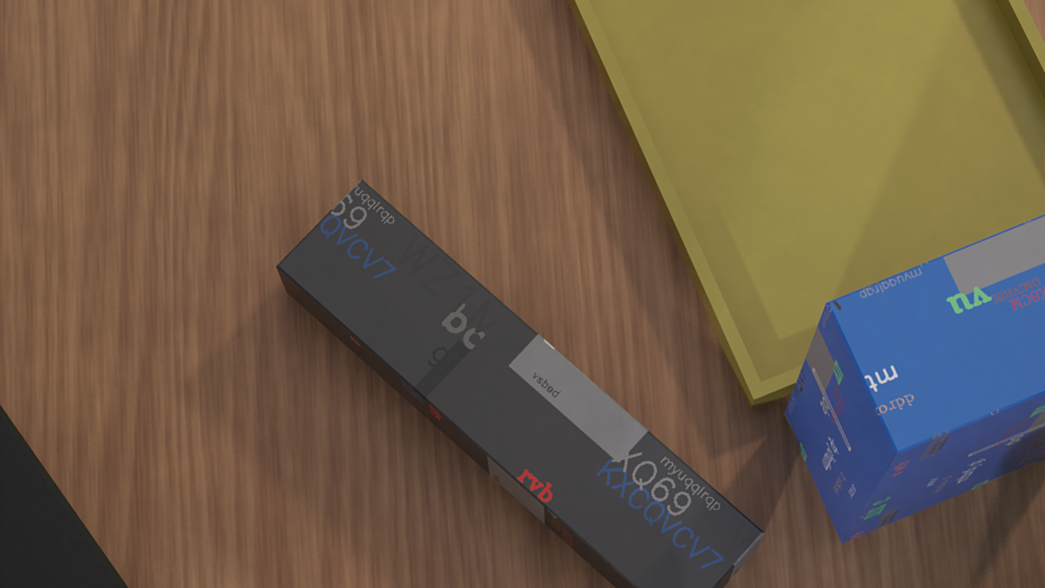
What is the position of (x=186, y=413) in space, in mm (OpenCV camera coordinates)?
(-132, 47, 967)

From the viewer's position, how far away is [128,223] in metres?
0.989

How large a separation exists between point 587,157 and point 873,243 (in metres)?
0.119

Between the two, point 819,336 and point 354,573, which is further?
point 354,573

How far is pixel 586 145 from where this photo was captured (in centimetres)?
99.5

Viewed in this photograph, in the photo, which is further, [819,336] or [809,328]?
[809,328]

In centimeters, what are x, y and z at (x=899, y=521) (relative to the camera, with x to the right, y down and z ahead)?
(14.5, 8.8, 95.1)

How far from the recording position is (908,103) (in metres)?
0.994

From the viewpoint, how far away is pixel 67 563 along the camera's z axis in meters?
0.942

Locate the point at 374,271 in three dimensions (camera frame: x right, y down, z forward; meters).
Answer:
(-0.057, -0.008, 0.942)

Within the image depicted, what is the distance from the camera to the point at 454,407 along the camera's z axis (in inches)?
36.50

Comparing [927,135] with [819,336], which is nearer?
[819,336]

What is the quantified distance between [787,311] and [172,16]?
0.279 meters

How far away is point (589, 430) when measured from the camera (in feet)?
3.031

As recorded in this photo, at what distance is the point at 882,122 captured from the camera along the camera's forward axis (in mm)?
992

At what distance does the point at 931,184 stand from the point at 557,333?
0.528 feet

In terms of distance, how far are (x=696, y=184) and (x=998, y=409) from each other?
0.738ft

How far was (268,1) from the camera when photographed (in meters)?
1.014

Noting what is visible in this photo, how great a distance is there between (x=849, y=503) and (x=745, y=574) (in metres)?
0.065

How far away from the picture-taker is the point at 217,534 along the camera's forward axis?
3.129 ft

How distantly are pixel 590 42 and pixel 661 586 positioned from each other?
22.9 centimetres
